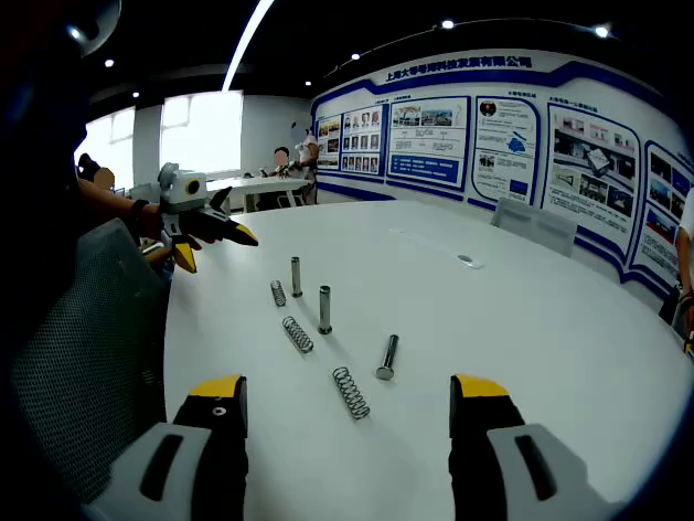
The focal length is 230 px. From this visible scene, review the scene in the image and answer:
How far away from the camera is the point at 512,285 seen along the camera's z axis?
0.393 m

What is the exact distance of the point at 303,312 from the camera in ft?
0.974

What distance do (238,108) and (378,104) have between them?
2.744 meters

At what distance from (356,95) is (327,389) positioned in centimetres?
398.8

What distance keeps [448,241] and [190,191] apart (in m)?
0.631

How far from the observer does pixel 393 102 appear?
2.522 metres

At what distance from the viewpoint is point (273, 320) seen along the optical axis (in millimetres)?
277

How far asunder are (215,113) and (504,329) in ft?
16.232

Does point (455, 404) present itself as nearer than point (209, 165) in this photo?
Yes

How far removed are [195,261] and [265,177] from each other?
3.153 meters

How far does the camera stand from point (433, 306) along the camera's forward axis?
32.3cm

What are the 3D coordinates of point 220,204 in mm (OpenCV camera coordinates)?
(-442, -198, 710)

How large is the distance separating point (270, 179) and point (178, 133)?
2.613 metres

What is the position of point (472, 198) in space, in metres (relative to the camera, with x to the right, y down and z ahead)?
(1.261, -0.639, 2.042)

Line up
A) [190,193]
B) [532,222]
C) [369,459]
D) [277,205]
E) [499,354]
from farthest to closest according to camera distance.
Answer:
[277,205] → [532,222] → [190,193] → [499,354] → [369,459]

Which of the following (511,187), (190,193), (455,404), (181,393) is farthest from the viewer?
(511,187)

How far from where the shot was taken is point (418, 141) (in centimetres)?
239.3

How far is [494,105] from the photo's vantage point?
1495 mm

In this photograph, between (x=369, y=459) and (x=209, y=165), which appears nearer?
(x=369, y=459)

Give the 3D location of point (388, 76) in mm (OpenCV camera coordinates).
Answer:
(568, -2564, 2451)

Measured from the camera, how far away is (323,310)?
9.90 inches

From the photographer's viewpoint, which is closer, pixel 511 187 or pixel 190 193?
pixel 190 193

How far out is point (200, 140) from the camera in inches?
129.15
